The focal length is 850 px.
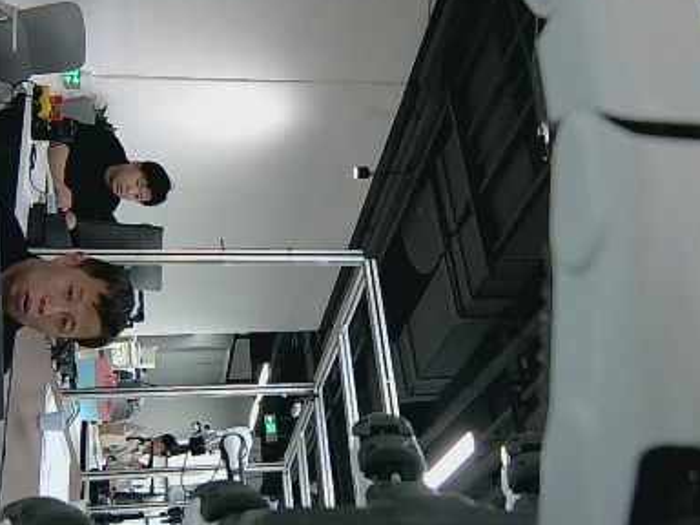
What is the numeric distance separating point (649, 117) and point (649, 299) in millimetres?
26

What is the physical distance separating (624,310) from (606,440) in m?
0.014

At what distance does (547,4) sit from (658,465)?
0.241 ft

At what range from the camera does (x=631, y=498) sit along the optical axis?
0.088 m

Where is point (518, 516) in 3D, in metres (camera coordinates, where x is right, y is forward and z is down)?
(0.022, 0.109, 0.033)

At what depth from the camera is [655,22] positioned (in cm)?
11.6

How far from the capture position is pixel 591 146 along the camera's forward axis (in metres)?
0.111

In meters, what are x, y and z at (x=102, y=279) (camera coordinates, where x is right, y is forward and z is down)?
(-0.473, 1.602, 0.033)

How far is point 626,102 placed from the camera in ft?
0.358

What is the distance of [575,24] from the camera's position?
0.121m

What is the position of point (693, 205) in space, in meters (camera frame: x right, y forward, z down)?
(0.038, 0.094, -0.006)

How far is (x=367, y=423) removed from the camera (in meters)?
0.236

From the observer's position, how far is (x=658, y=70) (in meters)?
0.113

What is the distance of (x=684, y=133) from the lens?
0.104 m

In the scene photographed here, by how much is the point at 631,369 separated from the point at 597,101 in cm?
4.0

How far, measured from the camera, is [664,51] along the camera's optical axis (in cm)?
11.5

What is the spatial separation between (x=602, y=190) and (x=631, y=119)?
0.013 m
